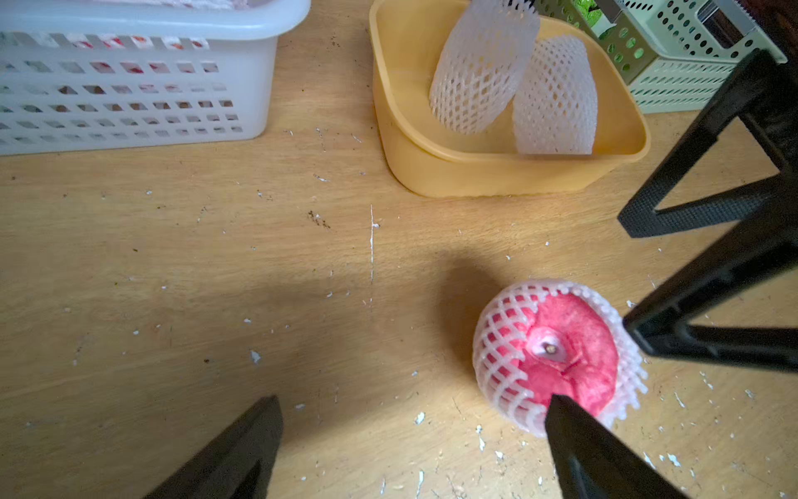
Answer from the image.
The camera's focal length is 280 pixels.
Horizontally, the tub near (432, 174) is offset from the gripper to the right.
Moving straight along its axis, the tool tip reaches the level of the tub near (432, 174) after 14.1 centimeters.
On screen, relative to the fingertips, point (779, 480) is lower.
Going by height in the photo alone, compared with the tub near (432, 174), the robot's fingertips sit lower.
